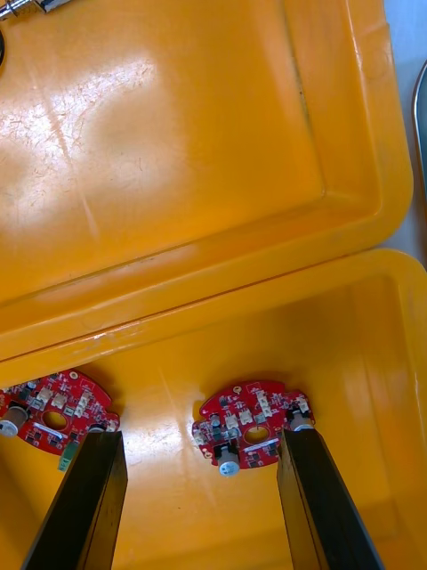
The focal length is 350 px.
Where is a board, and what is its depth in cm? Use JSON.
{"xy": [254, 423], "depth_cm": 26.1}
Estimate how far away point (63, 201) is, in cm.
22.9
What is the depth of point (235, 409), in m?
0.256
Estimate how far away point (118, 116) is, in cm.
21.5
